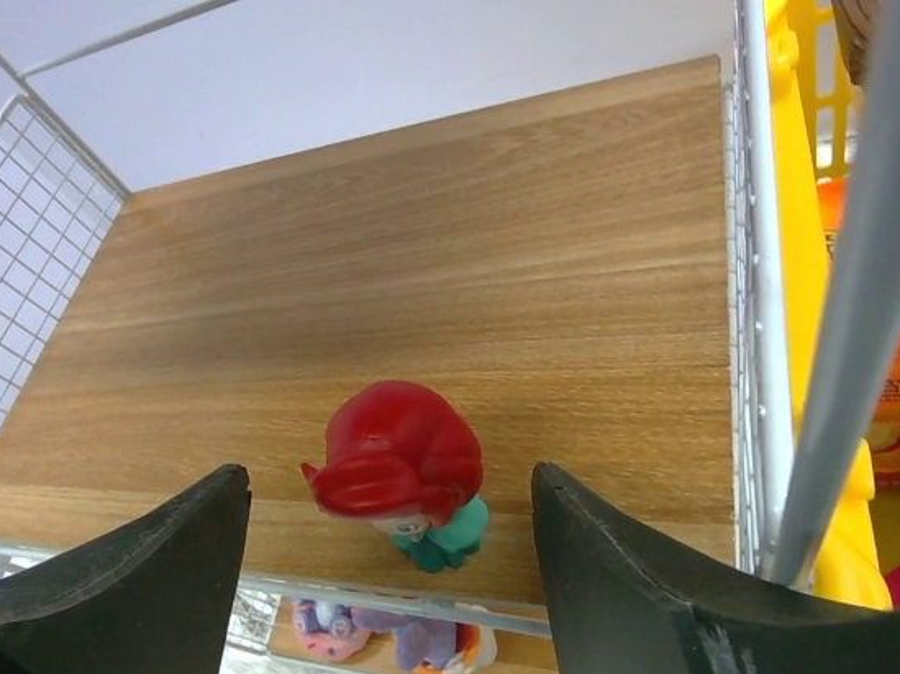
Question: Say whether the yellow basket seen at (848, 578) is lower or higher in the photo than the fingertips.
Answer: lower

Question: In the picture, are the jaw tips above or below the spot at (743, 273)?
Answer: below

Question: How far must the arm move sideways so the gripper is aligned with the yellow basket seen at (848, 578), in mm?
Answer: 100 mm right

